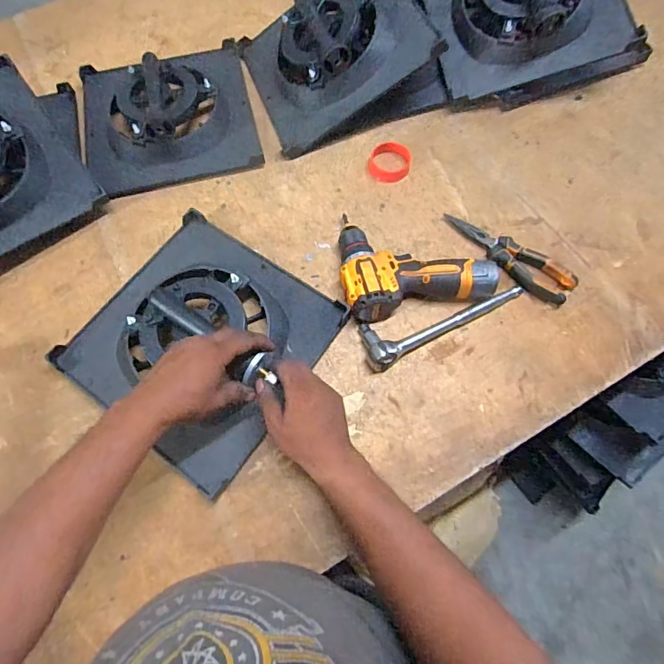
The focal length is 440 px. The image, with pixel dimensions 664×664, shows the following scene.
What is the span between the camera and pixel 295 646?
291 millimetres

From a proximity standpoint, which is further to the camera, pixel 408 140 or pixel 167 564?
pixel 408 140

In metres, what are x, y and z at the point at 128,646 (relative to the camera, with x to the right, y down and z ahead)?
(-0.138, 0.210, 0.309)

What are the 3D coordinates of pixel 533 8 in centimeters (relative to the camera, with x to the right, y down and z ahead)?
(30.7, -49.5, 65.3)

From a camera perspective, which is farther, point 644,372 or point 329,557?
point 644,372

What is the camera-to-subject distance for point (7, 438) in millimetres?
573

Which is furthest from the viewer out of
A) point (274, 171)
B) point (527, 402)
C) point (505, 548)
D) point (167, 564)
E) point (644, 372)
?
point (505, 548)

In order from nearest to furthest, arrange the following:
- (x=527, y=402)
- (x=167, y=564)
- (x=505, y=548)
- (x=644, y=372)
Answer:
1. (x=167, y=564)
2. (x=527, y=402)
3. (x=644, y=372)
4. (x=505, y=548)

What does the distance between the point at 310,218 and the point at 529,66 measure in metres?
0.432

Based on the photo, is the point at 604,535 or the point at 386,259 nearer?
the point at 386,259

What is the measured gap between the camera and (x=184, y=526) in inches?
21.42

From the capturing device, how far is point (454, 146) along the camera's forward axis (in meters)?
0.734

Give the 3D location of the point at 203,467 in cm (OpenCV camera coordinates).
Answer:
(-15.9, 16.4, 55.2)

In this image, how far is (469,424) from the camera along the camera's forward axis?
0.593m

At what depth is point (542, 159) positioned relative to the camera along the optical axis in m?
0.728

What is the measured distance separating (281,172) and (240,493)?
0.496 meters

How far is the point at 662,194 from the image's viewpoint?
0.701m

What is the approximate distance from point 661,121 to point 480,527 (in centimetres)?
95.3

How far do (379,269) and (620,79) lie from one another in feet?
2.009

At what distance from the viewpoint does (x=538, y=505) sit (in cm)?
128.0

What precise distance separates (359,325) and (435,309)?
0.370 ft

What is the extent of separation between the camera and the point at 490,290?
1.995 feet

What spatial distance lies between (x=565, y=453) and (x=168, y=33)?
123.8cm
